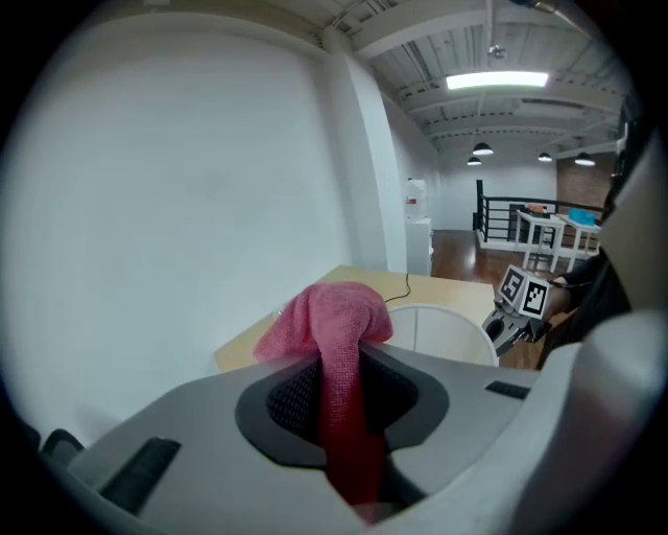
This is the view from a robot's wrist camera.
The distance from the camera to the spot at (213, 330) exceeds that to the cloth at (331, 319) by fifty-two centimetres.
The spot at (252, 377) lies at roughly six centimetres from the camera.
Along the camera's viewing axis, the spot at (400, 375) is six centimetres out.
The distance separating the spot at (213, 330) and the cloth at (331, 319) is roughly eighty-four centimetres.
